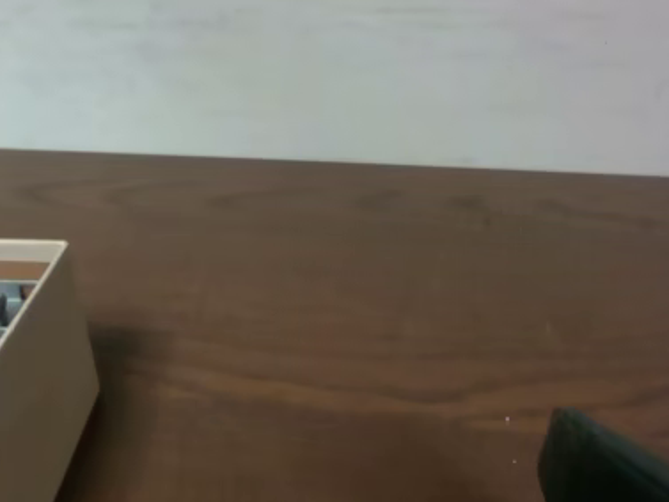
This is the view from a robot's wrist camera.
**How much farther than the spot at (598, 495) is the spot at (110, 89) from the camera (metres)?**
0.485m

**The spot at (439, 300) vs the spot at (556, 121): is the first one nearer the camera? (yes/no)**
yes

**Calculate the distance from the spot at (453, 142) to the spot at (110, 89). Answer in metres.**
0.354m

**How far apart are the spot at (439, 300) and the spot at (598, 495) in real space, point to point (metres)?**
0.331m

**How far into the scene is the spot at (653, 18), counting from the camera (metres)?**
0.530m

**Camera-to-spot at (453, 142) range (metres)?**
0.593m

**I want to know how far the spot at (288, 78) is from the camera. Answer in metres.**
0.560m

